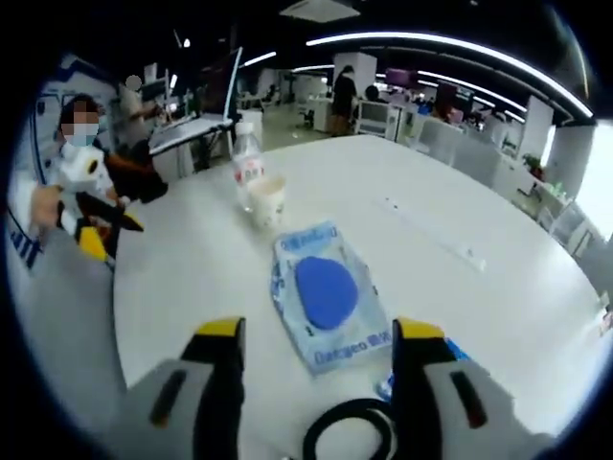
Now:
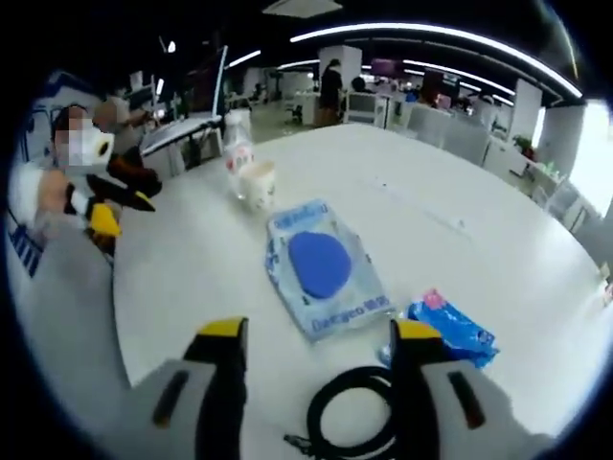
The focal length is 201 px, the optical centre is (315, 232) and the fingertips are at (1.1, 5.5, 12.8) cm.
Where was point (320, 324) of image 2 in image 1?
[323, 357]
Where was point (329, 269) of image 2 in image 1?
[335, 298]
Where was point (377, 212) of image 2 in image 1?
[387, 237]
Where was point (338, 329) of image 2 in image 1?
[340, 364]
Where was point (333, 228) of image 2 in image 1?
[341, 254]
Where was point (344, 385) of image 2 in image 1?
[342, 415]
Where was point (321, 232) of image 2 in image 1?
[328, 258]
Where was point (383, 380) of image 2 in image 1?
[379, 413]
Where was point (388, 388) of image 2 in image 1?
[383, 420]
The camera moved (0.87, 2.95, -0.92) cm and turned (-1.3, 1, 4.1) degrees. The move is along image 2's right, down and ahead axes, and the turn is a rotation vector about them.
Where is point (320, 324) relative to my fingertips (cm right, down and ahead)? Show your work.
In image 1: (323, 357)
Lens distortion: too large to triangulate
Estimated depth ~ 19.0 cm
Right of the camera ~ 0.5 cm
Down from the camera ~ 9.4 cm
From the fingertips = (right, down, depth) - fingertips = (0.5, 9.4, 19.0) - (1.1, 5.5, 12.8) = (-0.6, 3.9, 6.2) cm
Between the fingers? no
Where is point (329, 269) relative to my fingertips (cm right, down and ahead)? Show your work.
In image 1: (335, 298)
Lens distortion: too large to triangulate
Estimated depth ~ 24.9 cm
Right of the camera = (x - centre x) * depth / focal length = (329 - 315) * 24.9 / 201 = 1.7 cm
Down from the camera = (y - centre y) * depth / focal length = (269 - 232) * 24.9 / 201 = 4.6 cm
From the fingertips = (right, down, depth) - fingertips = (1.7, 4.6, 24.9) - (1.1, 5.5, 12.8) = (0.6, -0.9, 12.1) cm
Between the fingers? no
